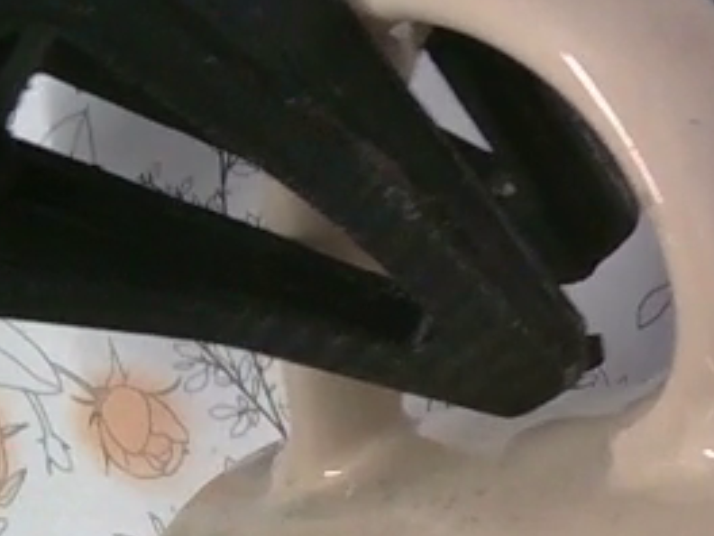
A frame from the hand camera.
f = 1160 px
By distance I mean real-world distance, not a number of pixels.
Between the spot at pixel <661, 469> and the spot at pixel <131, 504>, the distance is 163mm.
As far as I can tell, the spot at pixel <250, 128> is 98mm from the camera.
Along the camera's viewing axis, the spot at pixel <239, 98> is 96mm out.
The spot at pixel <131, 504> sits 236mm from the camera.
The nearer to the camera, of the spot at pixel <120, 212> and the spot at pixel <661, 469>, is the spot at pixel <661, 469>.
For the spot at pixel <599, 171> versus the spot at pixel <204, 364>, the deeper object is the spot at pixel <204, 364>.
The spot at pixel <250, 128> lies at a distance from the spot at pixel <120, 212> of about 31mm.
